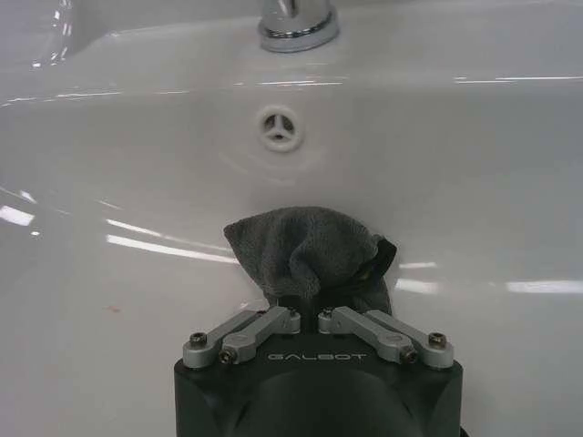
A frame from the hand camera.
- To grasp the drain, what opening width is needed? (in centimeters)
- Roughly 2.6 cm
